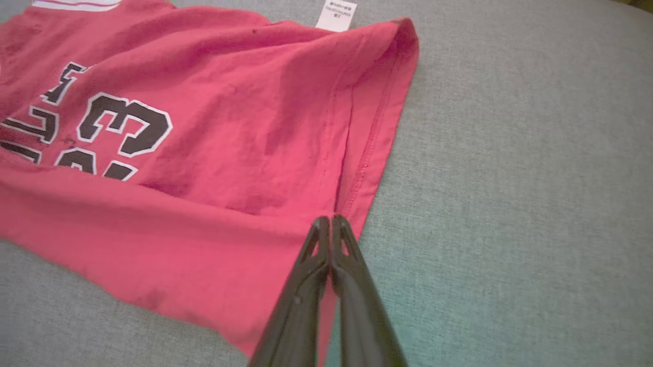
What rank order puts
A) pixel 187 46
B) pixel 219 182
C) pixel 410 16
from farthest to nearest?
1. pixel 410 16
2. pixel 187 46
3. pixel 219 182

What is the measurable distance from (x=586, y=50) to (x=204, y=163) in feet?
1.075

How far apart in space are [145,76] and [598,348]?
34.4cm

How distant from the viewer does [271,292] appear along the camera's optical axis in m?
0.137

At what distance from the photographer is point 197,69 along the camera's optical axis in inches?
7.30

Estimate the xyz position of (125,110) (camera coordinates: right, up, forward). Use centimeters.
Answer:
(-15.1, 7.0, 18.3)

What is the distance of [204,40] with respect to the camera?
0.180 m

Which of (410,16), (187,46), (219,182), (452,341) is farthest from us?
(410,16)

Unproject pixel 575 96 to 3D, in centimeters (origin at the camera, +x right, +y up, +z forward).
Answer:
(19.0, 8.2, 18.3)

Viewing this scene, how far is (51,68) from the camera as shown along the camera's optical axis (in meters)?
0.206

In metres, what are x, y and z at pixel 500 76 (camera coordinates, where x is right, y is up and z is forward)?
(0.134, 0.098, 0.190)

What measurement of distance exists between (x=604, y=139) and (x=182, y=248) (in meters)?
0.295

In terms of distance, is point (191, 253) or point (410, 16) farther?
point (410, 16)

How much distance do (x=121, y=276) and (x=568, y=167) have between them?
0.290 meters

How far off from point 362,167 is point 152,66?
0.175m

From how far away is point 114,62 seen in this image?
18.1cm

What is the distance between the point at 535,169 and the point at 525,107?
0.052 meters

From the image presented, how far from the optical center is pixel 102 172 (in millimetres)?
168

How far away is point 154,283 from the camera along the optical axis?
0.140 metres

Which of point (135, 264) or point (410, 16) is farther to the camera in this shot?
point (410, 16)

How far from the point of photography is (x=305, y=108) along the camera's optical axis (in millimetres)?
169

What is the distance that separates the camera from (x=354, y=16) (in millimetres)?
219
